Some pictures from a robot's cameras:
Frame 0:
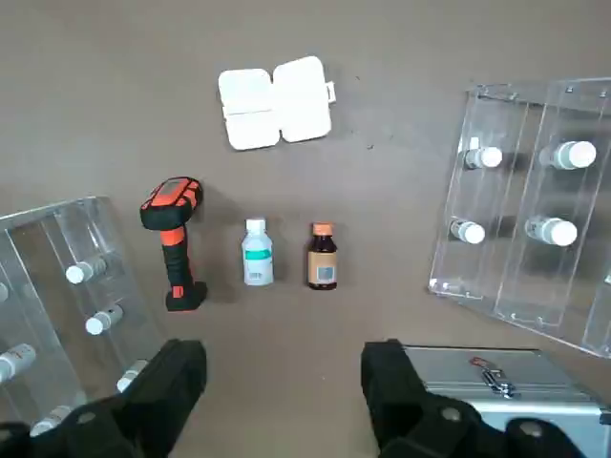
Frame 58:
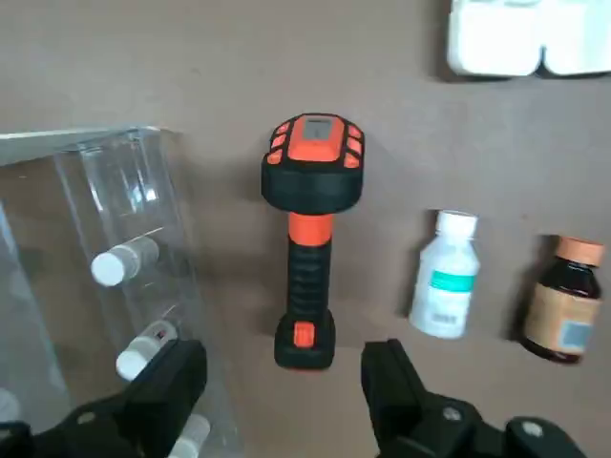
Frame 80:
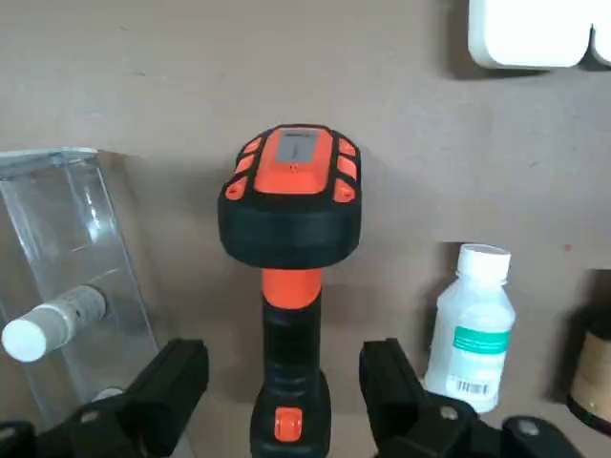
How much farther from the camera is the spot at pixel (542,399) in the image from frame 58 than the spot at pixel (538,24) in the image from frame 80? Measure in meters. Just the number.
0.150
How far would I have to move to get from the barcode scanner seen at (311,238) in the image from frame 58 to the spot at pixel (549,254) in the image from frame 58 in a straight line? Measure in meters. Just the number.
0.219
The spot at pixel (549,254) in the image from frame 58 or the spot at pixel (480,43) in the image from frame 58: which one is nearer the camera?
spot at pixel (480,43) in the image from frame 58
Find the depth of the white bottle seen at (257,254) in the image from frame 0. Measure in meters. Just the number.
0.548
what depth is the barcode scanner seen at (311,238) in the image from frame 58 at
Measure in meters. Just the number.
0.252
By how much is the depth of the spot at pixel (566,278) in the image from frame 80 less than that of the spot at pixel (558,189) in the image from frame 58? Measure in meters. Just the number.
0.056
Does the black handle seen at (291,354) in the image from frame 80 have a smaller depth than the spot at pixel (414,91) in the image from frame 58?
yes
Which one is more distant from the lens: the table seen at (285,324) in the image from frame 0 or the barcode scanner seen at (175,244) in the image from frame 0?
table
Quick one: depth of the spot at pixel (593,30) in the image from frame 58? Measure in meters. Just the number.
0.262
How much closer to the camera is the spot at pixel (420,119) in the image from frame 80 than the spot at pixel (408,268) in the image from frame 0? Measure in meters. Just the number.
0.354
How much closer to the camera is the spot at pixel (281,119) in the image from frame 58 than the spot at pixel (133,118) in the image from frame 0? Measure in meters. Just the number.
0.249
